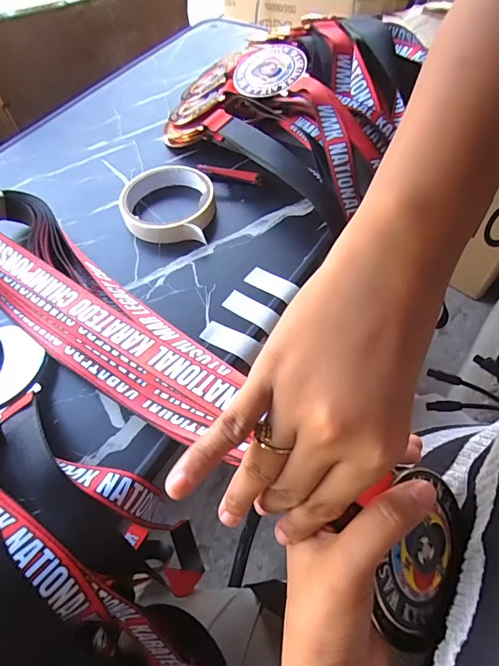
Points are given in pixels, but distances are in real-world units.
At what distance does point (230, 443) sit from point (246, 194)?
310 millimetres

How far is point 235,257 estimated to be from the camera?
14.40 inches

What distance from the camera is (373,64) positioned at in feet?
1.33

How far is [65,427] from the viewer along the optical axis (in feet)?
0.95

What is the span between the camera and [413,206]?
16.8 centimetres

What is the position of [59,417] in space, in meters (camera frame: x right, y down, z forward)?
(-0.134, 0.059, 0.294)

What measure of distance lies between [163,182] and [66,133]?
19.1 centimetres

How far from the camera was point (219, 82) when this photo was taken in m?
0.47

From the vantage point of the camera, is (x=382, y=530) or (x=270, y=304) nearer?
(x=382, y=530)

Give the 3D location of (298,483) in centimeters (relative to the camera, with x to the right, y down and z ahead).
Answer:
(2.2, 6.7, 18.4)

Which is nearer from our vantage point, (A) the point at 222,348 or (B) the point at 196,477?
(B) the point at 196,477

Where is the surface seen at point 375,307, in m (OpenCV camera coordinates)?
(0.052, -0.010, 0.171)

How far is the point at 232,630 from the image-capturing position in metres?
0.40

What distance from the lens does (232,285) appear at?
347mm

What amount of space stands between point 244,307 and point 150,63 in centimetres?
47.8

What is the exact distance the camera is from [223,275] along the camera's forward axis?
353mm

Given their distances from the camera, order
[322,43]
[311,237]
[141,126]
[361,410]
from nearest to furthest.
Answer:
[361,410]
[311,237]
[322,43]
[141,126]

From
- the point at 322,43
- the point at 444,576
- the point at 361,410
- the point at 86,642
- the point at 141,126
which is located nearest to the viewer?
the point at 361,410

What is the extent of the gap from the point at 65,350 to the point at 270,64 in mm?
365

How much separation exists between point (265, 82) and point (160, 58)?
0.27 metres

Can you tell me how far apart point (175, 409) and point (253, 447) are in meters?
0.09

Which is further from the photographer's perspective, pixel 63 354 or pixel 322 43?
pixel 322 43

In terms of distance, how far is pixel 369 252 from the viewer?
0.571 ft
